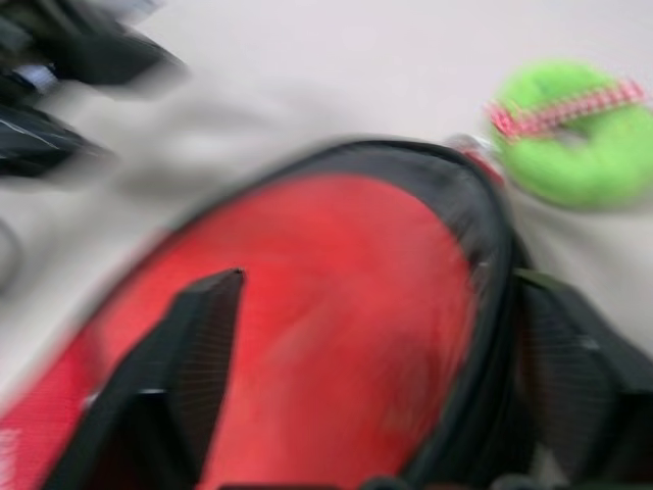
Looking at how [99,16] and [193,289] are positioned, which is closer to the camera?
[193,289]

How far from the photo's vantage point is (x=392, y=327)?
134 mm

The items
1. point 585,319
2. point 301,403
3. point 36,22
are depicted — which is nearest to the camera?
point 585,319

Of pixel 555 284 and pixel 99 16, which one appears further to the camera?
pixel 99 16

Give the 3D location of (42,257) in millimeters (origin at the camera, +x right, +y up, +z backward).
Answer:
(-190, -9, -272)

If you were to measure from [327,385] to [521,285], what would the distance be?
0.066m

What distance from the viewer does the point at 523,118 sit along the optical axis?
180 millimetres

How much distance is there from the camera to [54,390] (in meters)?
0.164

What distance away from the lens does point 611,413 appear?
2.44 inches

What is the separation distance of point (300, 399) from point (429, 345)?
43 millimetres

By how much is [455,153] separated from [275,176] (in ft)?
0.298

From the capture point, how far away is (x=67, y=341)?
0.189 metres

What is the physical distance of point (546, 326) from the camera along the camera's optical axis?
8.0 cm

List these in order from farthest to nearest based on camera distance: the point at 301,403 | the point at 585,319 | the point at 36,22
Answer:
the point at 36,22
the point at 301,403
the point at 585,319

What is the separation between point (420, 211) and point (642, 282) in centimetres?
8.2

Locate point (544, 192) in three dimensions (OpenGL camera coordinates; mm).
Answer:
(92, 22, -165)

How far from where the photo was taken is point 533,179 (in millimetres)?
165

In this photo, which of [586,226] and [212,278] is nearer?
[212,278]

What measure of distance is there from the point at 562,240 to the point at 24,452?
22.5 centimetres

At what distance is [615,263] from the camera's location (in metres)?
0.149

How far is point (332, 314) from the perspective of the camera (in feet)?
0.467

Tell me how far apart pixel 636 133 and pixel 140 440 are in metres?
0.197

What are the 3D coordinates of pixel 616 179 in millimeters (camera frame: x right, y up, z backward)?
(113, 25, -152)
